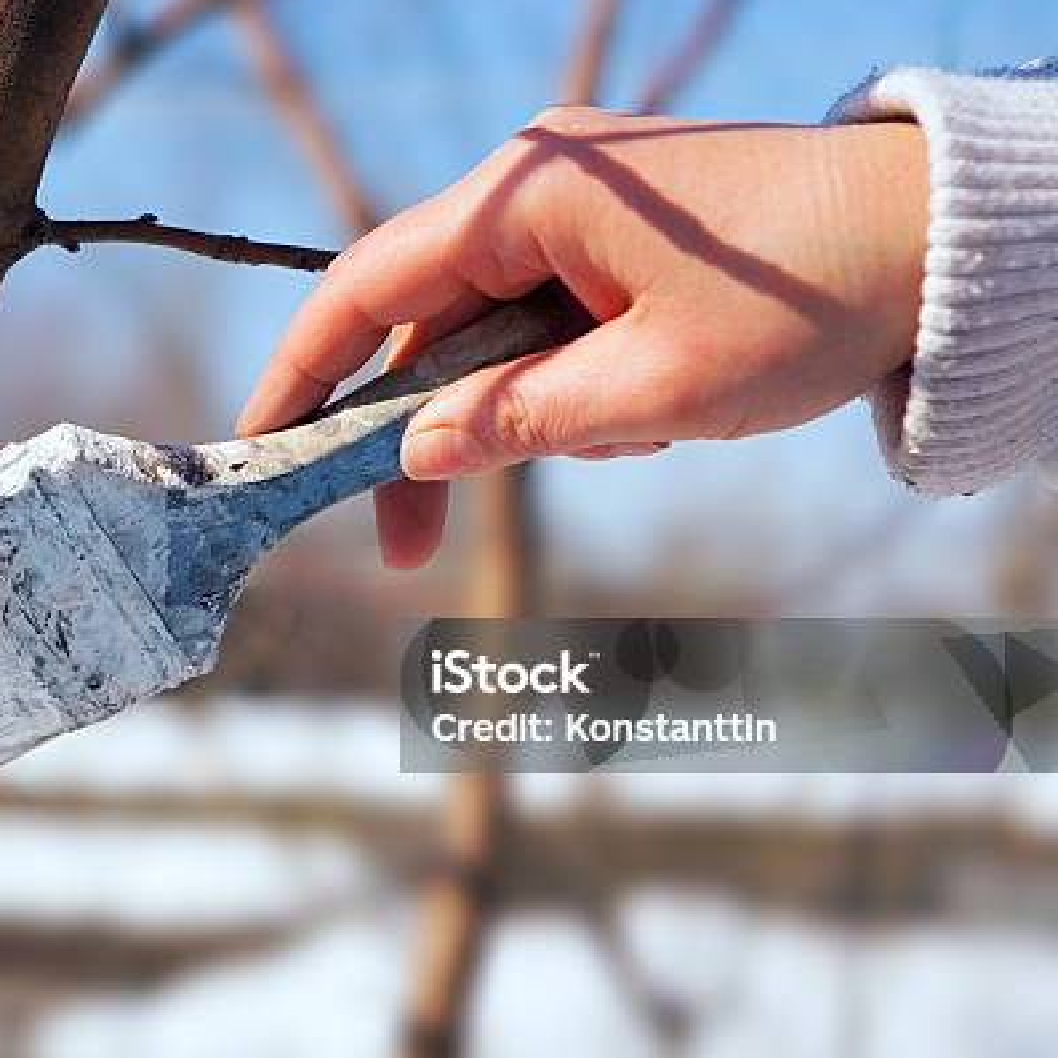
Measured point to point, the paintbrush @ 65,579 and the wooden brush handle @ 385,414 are 9 cm apart.
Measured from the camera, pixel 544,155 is 56 cm away.
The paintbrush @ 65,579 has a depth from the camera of 54 cm.
